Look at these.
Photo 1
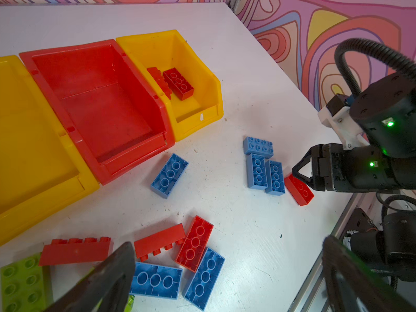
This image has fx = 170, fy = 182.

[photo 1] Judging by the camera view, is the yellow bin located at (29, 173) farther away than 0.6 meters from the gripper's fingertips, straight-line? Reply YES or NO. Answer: NO
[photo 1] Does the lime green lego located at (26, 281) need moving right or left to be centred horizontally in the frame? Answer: Right
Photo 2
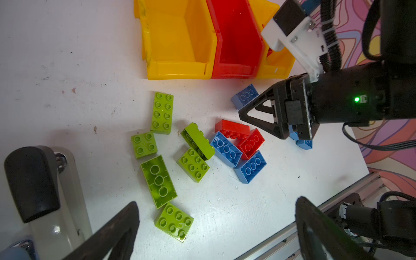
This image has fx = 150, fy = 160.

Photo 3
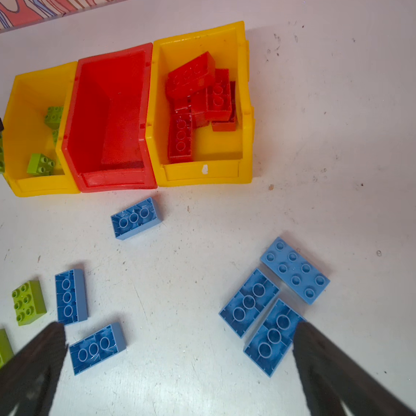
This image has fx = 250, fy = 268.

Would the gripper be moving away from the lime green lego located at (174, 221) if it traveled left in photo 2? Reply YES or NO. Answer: NO
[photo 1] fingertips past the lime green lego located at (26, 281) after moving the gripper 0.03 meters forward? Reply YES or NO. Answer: NO
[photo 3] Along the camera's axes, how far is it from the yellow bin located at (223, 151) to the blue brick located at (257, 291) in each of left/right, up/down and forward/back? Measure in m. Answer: 0.024 meters to the right, 0.156 meters down, 0.072 meters back
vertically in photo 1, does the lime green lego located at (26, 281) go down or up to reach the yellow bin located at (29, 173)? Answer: Up
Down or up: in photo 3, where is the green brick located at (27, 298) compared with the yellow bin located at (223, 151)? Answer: Down
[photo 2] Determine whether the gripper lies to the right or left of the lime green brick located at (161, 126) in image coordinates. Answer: Right
